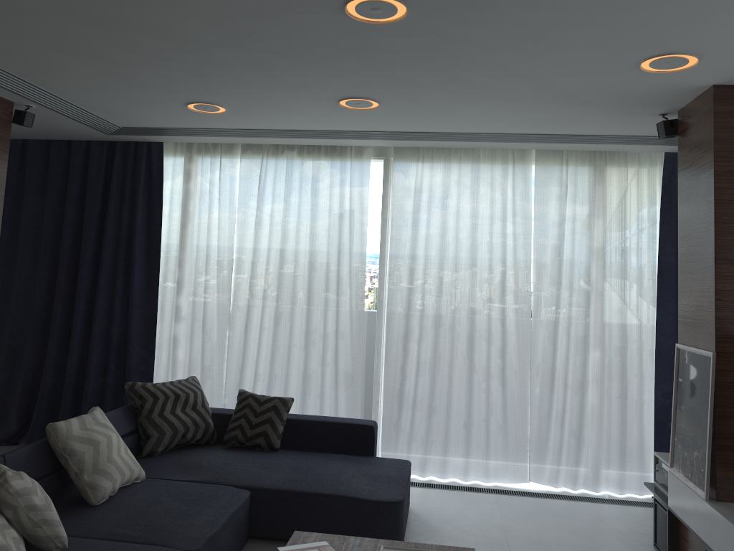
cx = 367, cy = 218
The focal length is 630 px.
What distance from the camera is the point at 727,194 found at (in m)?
3.17

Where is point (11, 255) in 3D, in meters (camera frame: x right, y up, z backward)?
(-3.05, -0.32, -5.42)

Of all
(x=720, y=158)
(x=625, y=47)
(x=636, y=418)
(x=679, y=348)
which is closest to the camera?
(x=625, y=47)

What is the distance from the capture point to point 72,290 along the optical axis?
5343 mm

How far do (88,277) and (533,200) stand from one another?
3731 millimetres

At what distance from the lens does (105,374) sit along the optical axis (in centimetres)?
520

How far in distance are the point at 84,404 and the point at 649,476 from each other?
14.5 ft

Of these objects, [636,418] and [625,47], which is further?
[636,418]

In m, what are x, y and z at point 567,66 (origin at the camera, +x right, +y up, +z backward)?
(0.97, 0.74, -3.07)

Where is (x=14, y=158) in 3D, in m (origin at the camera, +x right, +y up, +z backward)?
(-3.04, 0.52, -5.46)

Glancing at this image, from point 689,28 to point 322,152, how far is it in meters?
3.16

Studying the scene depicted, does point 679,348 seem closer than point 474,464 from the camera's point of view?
Yes

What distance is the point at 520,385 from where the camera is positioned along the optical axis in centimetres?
480

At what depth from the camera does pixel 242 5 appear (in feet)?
8.37

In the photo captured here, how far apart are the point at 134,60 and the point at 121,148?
2282 mm

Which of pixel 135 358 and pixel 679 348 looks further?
pixel 135 358

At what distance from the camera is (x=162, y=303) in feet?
17.2

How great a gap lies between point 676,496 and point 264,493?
2.23 metres

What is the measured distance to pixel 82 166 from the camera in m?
5.41

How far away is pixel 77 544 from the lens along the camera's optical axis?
2.67 m

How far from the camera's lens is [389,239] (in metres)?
5.19

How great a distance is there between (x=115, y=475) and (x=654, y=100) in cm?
351

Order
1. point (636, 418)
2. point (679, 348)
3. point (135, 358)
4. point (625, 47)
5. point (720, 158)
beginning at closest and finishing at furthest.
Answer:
point (625, 47) → point (720, 158) → point (679, 348) → point (636, 418) → point (135, 358)
